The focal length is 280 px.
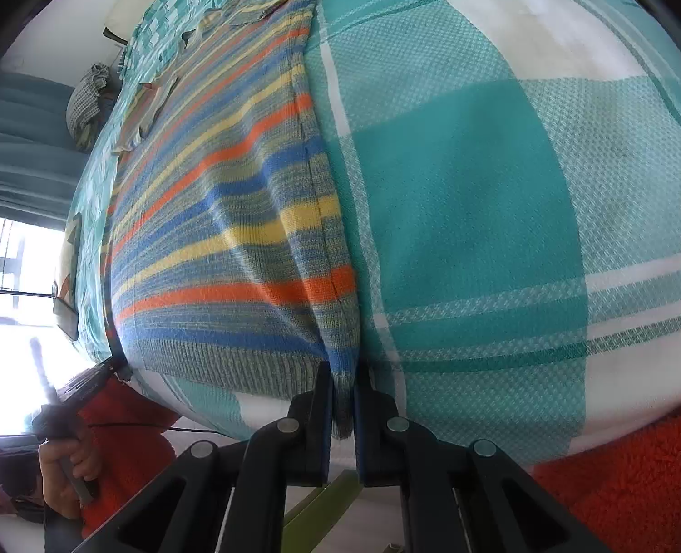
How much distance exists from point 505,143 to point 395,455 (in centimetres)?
10.5

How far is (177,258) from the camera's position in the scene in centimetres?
16.2

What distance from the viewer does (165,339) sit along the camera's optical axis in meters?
0.175

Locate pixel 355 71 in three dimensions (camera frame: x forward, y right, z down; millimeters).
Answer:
(105, 7, -97)

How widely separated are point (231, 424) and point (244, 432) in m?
0.013

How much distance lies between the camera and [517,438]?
0.246 feet

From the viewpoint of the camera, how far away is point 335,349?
0.100 m

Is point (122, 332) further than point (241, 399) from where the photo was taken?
Yes

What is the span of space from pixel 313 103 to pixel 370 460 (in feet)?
0.478

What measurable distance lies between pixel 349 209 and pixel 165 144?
22.5cm

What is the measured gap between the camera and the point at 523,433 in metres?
0.074

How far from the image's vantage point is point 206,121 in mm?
168

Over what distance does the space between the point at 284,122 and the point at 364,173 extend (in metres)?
0.055

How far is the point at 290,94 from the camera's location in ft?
0.400

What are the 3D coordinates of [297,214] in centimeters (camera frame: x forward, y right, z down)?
(11.1, -1.7, -2.5)

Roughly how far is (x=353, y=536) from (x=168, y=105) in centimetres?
101.5

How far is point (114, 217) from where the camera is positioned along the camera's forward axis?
28.0 cm

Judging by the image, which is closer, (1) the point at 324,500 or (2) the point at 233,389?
(2) the point at 233,389

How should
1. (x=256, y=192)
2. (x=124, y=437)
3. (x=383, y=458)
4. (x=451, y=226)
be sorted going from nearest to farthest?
1. (x=383, y=458)
2. (x=451, y=226)
3. (x=256, y=192)
4. (x=124, y=437)

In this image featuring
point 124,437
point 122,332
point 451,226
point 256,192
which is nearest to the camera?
point 451,226

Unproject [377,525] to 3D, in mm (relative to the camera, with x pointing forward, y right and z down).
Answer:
(513, 98, 650)

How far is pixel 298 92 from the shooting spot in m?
0.120

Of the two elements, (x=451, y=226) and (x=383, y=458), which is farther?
(x=451, y=226)
